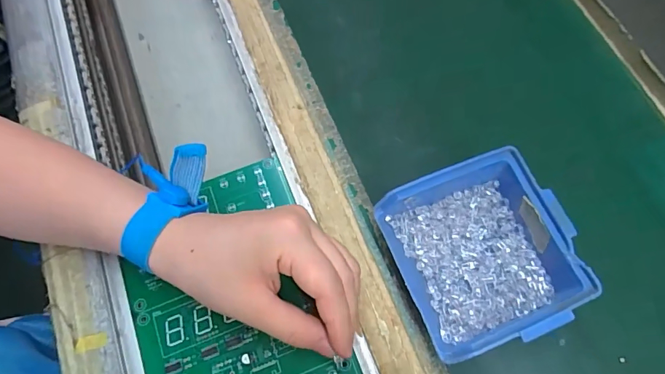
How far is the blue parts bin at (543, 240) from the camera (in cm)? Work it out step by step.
Endpoints: (448, 167), (529, 341)
Real size ~ 11.9 cm
Apparent size = sqrt((529 - 448)**2 + (341 - 167)**2) = 192 px
Focal length ~ 440 px
Depth = focal length * real size / apparent size = 440 * 11.9 / 192 = 27.3 cm
